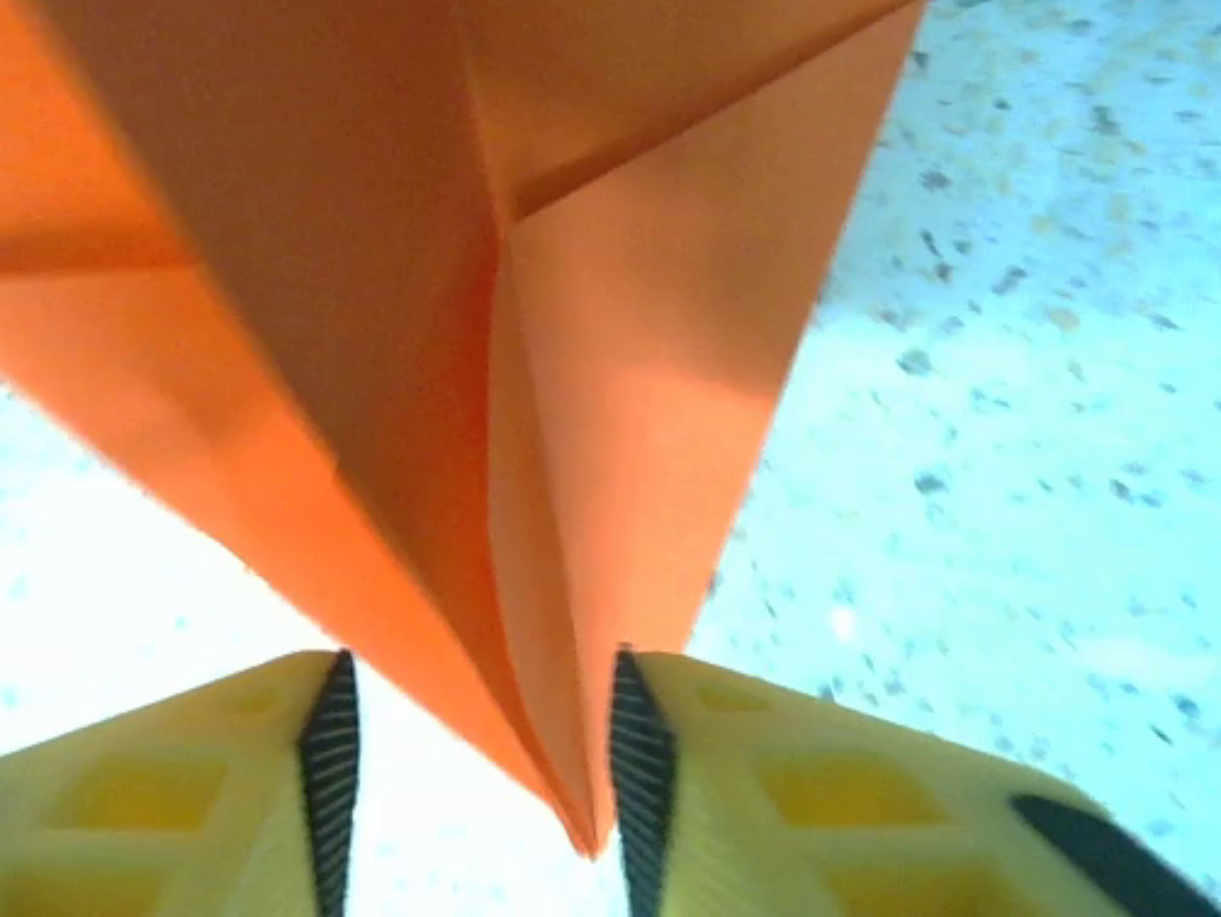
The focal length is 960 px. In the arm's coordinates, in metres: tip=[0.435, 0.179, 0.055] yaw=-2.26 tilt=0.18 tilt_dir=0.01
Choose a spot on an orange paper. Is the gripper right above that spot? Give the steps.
Orange paper: at (458, 332)
Spot straight below the gripper: (511, 534)
Gap right in the picture: about -0.006 m
Gap up in the picture: about 0.029 m
Picture right, in the arm's axes = (cos(yaw), sin(yaw)) = (cos(-2.26), sin(-2.26)) = (-0.636, -0.772)
Picture up, in the arm's axes = (-sin(yaw), cos(yaw)) = (0.772, -0.636)
Move = gap right * picture right + gap up * picture up = -0.006 * (-0.636, -0.772) + 0.029 * (0.772, -0.636) = (0.026, -0.014) m
Target = tip + move = (0.435, 0.179) + (0.026, -0.014) = (0.461, 0.165) m
Length of the move = sqrt(0.026^2 + (-0.014)^2) = 0.030 m
Lined up (within 0.02 m)? 0.030 >= 0.02, so no
